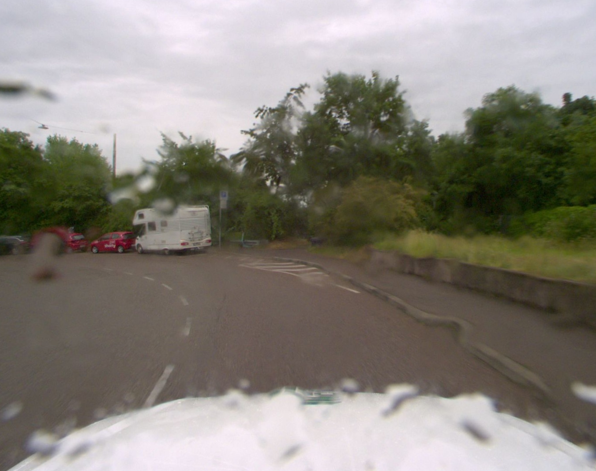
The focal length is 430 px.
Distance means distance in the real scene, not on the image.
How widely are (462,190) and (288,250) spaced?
11.2 m

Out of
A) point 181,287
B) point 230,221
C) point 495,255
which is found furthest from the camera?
point 230,221

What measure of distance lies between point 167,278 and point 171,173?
60.5 ft

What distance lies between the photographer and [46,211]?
39.1 meters

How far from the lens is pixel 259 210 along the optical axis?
2821 cm

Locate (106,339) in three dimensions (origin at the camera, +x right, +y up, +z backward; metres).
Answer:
(-2.99, -1.60, -6.73)

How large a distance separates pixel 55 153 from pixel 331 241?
6144 cm

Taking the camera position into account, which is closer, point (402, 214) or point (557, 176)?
point (402, 214)

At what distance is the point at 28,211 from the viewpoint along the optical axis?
39182 millimetres

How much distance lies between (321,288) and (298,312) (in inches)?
116

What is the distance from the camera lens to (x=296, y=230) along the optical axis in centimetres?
3633

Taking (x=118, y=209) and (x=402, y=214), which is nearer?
(x=402, y=214)

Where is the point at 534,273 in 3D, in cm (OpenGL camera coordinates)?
(397, -63, -718)

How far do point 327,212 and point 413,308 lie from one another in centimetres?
1389

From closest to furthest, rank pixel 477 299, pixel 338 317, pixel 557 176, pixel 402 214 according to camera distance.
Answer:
1. pixel 338 317
2. pixel 477 299
3. pixel 402 214
4. pixel 557 176

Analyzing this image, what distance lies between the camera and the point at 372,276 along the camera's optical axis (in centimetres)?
1179

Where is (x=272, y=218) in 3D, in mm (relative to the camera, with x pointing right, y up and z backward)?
(-1600, 1107, -27317)

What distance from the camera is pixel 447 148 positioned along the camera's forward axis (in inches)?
1077

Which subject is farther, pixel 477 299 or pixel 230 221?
pixel 230 221

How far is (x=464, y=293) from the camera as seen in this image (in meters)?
8.65

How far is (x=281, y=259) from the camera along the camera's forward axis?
19.5 meters

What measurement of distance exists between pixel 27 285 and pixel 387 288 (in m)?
13.8

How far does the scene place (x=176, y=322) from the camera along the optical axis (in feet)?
25.2
